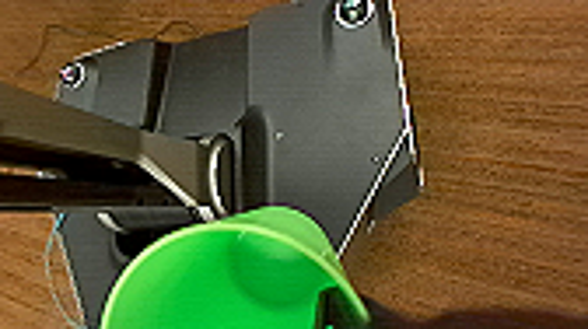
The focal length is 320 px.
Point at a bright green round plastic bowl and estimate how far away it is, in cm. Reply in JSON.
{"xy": [236, 274], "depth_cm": 18.7}
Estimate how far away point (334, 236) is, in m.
0.396
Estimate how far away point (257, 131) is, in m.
0.463
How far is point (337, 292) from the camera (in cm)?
11.9
